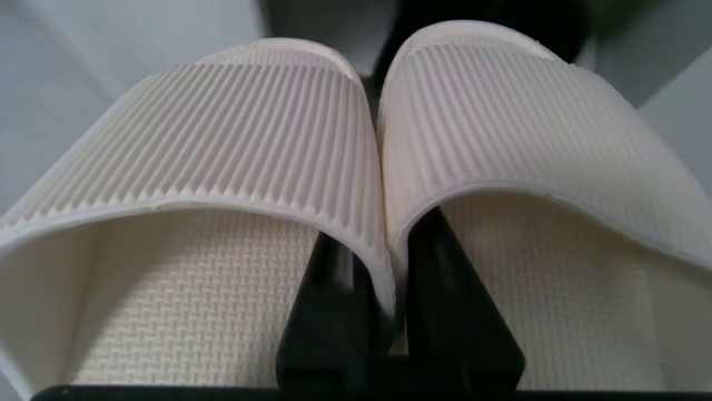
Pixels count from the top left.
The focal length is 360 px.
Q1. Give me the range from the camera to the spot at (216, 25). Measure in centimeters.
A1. approximately 29.9 centimetres

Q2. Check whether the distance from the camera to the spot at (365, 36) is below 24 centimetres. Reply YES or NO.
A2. NO

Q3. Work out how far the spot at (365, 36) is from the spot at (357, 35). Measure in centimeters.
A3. approximately 0.8 centimetres

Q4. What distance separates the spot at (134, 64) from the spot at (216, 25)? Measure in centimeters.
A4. approximately 15.9 centimetres

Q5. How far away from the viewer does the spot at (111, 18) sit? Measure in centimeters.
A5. approximately 34.2 centimetres

